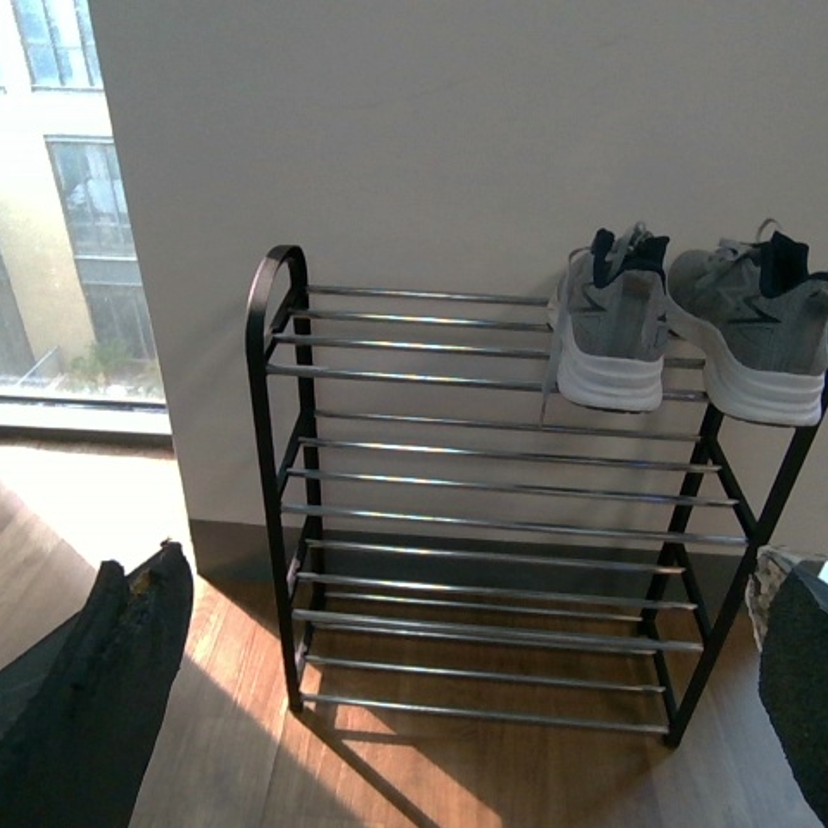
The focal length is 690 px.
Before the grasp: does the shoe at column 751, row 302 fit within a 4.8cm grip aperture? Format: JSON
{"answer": false}
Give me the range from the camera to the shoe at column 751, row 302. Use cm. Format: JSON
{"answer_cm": 50.0}
